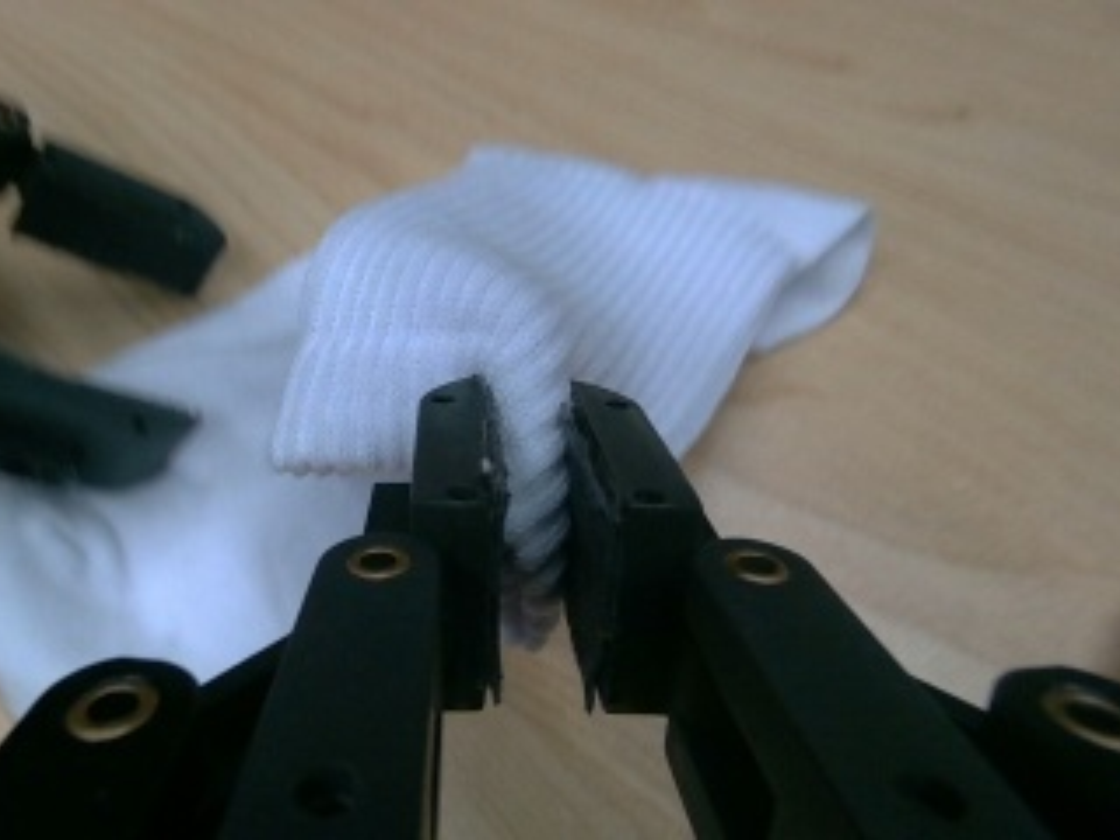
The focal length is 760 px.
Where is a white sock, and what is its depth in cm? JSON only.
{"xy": [509, 285], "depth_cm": 10.6}
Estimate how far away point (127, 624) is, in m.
0.12
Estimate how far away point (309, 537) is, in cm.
13.1
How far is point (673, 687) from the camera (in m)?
0.08
